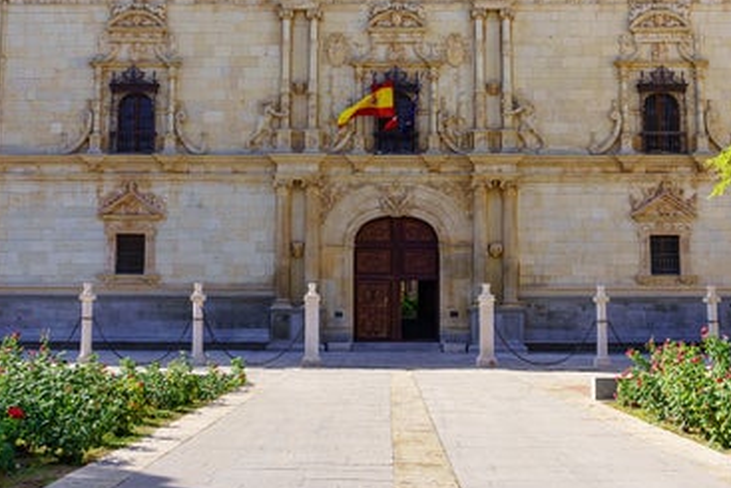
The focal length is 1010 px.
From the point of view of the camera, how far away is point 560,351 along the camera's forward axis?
103ft

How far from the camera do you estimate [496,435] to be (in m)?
14.2

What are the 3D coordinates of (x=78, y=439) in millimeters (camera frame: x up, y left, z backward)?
(-2176, 3219, -11551)

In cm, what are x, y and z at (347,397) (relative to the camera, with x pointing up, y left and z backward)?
(-285, 33, -1918)

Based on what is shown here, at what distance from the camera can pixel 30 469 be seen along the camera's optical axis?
36.7ft

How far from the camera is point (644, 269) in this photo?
107ft

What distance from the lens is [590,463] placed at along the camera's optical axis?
1184 cm

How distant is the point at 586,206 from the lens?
32.7 meters

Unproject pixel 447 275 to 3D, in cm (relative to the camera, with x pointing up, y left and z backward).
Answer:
(-100, -263, -3269)

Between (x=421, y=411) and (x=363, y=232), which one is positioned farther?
(x=363, y=232)

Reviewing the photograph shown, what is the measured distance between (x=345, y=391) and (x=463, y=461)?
8.44m

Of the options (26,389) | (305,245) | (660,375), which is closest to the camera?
(26,389)

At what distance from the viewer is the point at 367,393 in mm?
19952

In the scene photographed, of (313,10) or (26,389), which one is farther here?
(313,10)

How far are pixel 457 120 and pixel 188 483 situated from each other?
23.7 metres

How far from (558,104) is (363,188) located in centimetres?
699

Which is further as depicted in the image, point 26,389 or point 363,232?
point 363,232

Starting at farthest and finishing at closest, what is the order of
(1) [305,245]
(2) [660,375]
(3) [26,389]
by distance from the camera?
(1) [305,245] → (2) [660,375] → (3) [26,389]

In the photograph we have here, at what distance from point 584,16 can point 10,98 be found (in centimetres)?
1924

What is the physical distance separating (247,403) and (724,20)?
2275 centimetres

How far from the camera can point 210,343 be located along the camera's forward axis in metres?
31.3

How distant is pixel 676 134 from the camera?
32720 mm

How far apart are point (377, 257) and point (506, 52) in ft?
26.1
